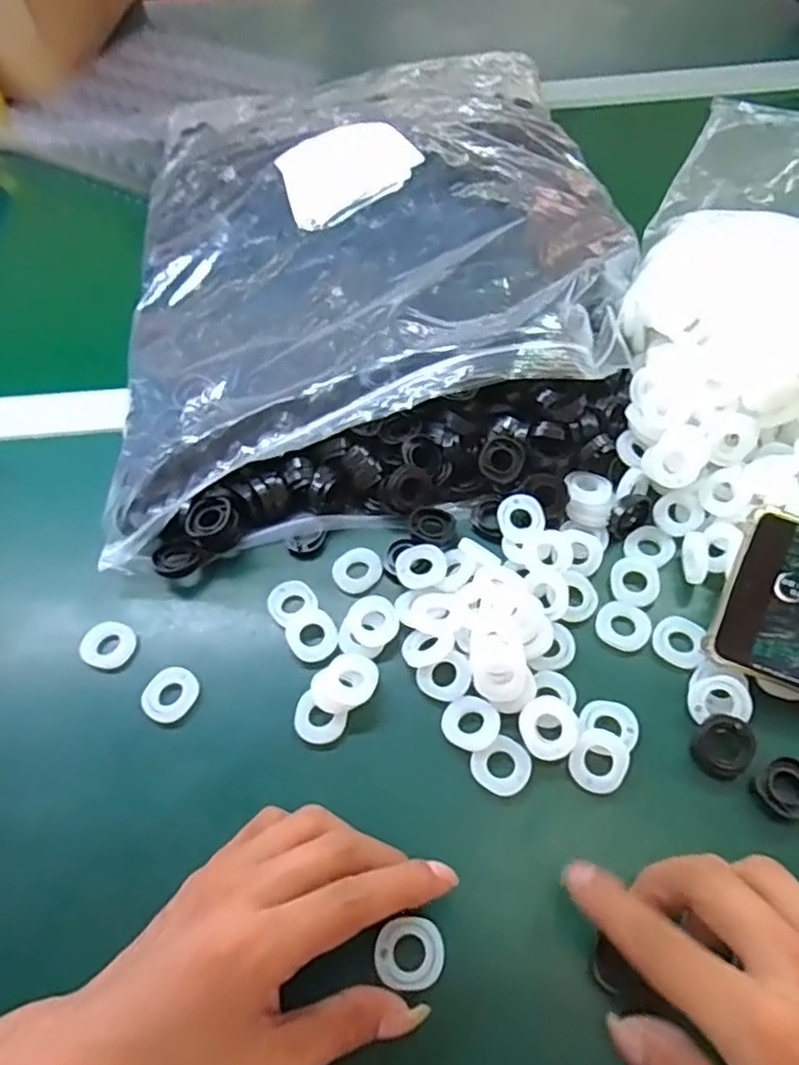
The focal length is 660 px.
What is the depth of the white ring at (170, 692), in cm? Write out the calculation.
Opposite edges: (190, 671), (149, 719)
True span ≈ 3.2 cm
Apparent span = √((190 - 149)² + (719 - 671)²) = 63 px
Distance from the camera = focal length · true span / apparent span = 660 · 3.2 / 63 = 33.5 cm
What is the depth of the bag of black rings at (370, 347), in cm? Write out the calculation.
Opposite edges: (128, 340), (626, 344)
True span ≈ 32.9 cm
Apparent span = √((626 - 128)² + (344 - 340)²) = 498 px
Distance from the camera = focal length · true span / apparent span = 660 · 32.9 / 498 = 43.6 cm
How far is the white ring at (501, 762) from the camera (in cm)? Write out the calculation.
Opposite edges: (477, 750), (517, 794)
True span ≈ 2.7 cm
Apparent span = √((517 - 477)² + (794 - 750)²) = 59 px
Distance from the camera = focal length · true span / apparent span = 660 · 2.7 / 59 = 30.2 cm
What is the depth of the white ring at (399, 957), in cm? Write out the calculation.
Opposite edges: (408, 915), (408, 993)
True span ≈ 3.1 cm
Apparent span = 993 - 915 = 78 px
Distance from the camera = focal length · true span / apparent span = 660 · 3.1 / 78 = 26.2 cm
